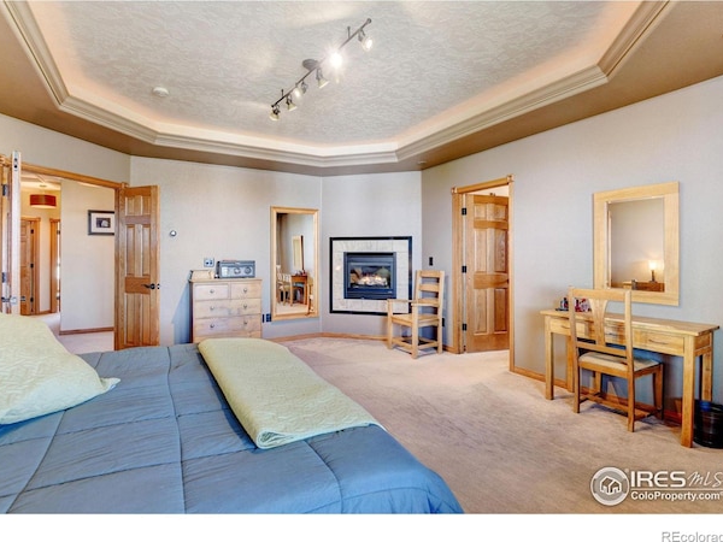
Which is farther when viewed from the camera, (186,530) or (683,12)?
(683,12)

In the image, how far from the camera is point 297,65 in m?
2.98

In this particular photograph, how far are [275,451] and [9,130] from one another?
12.9ft

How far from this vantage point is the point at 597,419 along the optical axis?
2859 millimetres

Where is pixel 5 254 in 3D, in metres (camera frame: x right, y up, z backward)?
(-2.90, 0.13, -3.02)

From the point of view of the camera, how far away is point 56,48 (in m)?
2.67

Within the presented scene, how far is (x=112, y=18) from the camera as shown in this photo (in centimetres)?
236

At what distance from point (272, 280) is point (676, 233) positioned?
440 centimetres

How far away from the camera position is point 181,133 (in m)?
4.21

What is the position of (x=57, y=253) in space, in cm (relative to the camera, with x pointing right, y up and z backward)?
(-655, 37, -801)

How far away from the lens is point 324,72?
3.08 meters

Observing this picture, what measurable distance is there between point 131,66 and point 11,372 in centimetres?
267

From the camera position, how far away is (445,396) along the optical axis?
331 cm

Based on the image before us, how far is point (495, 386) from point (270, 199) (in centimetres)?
377

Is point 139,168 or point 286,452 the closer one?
point 286,452

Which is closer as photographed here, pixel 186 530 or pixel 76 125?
pixel 186 530

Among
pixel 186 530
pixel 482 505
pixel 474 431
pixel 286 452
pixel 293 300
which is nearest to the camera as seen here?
pixel 186 530

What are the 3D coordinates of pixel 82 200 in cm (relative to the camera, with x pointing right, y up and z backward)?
(-454, 115, -607)

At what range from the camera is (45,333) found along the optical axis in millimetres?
1574

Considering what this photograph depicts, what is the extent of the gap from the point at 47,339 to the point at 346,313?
170 inches

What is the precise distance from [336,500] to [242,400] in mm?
543

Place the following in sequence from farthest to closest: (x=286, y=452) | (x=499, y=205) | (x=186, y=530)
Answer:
(x=499, y=205)
(x=286, y=452)
(x=186, y=530)

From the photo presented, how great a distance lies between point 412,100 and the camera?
12.1 feet
